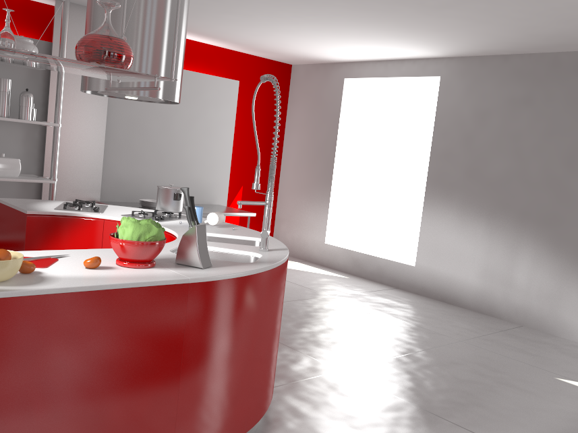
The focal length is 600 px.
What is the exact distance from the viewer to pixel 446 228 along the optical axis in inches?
252

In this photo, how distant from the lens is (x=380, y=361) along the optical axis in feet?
14.0

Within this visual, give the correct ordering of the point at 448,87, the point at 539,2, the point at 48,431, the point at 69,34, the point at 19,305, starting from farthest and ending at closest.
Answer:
the point at 448,87, the point at 69,34, the point at 539,2, the point at 48,431, the point at 19,305

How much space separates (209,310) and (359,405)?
1468 millimetres

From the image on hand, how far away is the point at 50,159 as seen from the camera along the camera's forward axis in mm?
5794

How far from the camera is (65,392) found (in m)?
2.04

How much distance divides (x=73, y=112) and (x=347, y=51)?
301cm

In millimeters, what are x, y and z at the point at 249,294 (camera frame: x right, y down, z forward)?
(-171, 342, 2617)

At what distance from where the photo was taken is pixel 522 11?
4.33m

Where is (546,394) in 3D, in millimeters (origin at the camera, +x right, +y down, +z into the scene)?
(1713, 1184, 4002)

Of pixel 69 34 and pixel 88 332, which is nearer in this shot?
pixel 88 332

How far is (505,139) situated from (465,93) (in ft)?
2.25

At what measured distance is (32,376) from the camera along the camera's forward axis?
6.41 ft

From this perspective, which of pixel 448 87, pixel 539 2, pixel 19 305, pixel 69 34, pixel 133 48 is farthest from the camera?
pixel 448 87

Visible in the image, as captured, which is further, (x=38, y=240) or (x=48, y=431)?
(x=38, y=240)

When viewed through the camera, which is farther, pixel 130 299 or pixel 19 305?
pixel 130 299

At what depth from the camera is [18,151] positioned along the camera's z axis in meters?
5.65

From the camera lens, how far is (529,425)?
3469mm

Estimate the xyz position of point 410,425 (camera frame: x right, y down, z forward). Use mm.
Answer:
(662, 1145, 3278)

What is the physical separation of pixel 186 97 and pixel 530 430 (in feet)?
16.3

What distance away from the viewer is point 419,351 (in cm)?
462

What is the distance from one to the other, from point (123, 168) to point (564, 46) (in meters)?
4.46

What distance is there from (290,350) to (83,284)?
2471 mm
